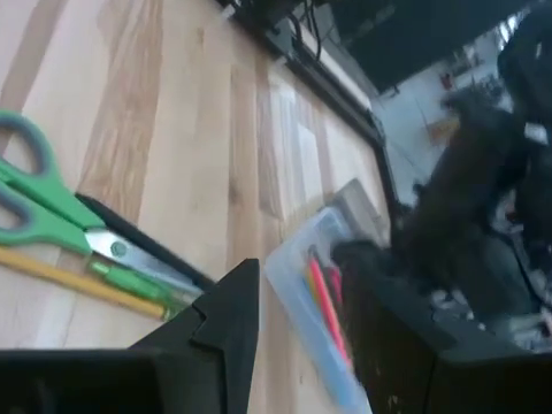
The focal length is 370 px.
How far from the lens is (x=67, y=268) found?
0.215 m

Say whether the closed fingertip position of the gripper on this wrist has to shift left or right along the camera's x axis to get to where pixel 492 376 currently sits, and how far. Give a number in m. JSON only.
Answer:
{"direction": "right", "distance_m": 0.019}

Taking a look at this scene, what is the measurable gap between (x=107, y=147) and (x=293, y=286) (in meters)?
0.190

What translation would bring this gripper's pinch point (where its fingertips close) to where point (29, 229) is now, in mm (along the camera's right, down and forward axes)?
(-143, -7, 90)

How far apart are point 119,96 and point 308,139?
304 mm

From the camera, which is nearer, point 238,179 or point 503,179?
point 503,179

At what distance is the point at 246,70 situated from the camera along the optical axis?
476 millimetres

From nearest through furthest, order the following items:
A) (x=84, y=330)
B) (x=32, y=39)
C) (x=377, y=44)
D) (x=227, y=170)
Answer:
(x=84, y=330) < (x=32, y=39) < (x=227, y=170) < (x=377, y=44)

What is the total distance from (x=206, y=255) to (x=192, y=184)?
0.064 m

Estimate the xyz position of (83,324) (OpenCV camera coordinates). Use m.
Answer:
(-0.111, 0.068, 0.210)

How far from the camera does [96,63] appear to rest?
28.9cm

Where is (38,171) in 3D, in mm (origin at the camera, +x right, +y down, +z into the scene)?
(-142, -21, 218)

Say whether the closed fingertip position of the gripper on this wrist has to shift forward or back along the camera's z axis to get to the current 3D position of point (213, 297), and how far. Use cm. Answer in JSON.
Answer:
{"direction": "back", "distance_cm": 3.0}

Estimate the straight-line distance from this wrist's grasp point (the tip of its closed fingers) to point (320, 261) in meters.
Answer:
0.315

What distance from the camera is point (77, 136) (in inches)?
9.94

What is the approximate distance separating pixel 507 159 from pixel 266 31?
1.254 ft

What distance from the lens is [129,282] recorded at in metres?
0.234

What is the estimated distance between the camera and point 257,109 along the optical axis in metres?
0.461

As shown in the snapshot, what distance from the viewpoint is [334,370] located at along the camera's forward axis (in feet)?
1.125

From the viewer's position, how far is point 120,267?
9.48 inches

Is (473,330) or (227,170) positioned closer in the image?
(473,330)

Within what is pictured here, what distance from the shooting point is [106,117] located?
0.911 feet

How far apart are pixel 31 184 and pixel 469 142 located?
0.928 feet

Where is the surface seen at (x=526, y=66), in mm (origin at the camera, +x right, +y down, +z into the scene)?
(164, -92, 247)

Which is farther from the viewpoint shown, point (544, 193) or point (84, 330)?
point (544, 193)

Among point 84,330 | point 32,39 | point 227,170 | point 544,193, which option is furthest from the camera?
point 227,170

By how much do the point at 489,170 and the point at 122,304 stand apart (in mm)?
260
